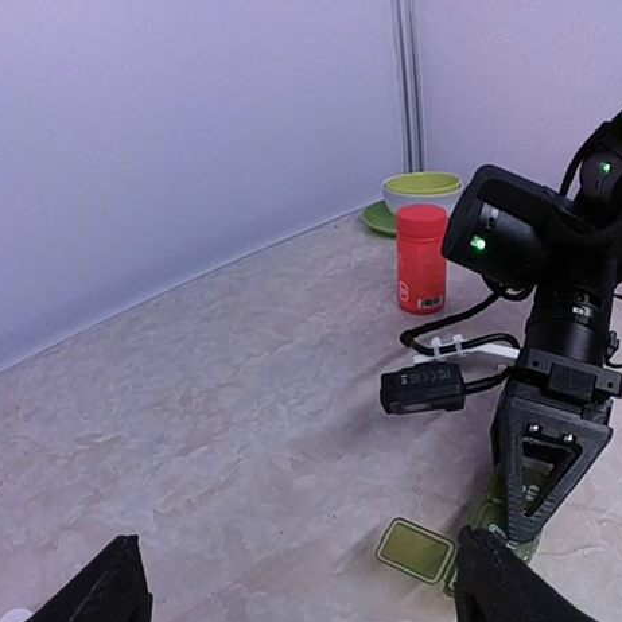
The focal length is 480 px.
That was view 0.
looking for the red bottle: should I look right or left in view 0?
right
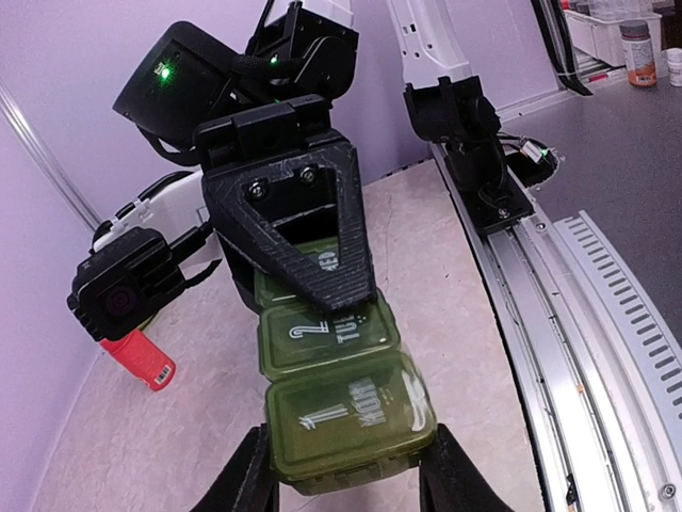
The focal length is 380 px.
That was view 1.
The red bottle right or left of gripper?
left
